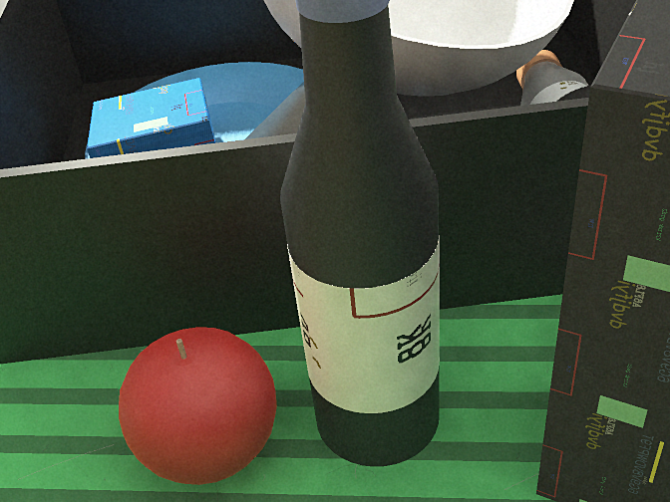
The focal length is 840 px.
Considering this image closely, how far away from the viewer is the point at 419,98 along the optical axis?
61.6 centimetres

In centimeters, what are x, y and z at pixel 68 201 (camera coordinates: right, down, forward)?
(-12.4, -2.3, 38.9)

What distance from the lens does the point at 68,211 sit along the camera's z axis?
393mm

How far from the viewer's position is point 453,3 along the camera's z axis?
0.571 m

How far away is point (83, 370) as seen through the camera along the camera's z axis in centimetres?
44.8

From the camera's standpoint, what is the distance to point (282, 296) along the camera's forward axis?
44.2 centimetres

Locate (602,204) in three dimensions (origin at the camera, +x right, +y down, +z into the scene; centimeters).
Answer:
(8.2, -1.4, 25.7)

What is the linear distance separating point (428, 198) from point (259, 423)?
5.07 inches

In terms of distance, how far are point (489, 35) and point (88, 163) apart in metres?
0.290

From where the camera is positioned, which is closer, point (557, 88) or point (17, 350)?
point (17, 350)

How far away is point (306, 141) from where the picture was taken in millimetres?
292

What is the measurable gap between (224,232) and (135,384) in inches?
3.50

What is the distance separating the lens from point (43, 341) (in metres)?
0.448

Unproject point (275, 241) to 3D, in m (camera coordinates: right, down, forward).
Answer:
(-0.029, -0.005, 0.416)

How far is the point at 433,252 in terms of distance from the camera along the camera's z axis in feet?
1.056

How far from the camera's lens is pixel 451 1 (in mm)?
572

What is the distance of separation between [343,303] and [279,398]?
0.121 meters

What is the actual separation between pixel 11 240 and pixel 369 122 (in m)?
0.208

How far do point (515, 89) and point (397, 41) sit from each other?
210mm
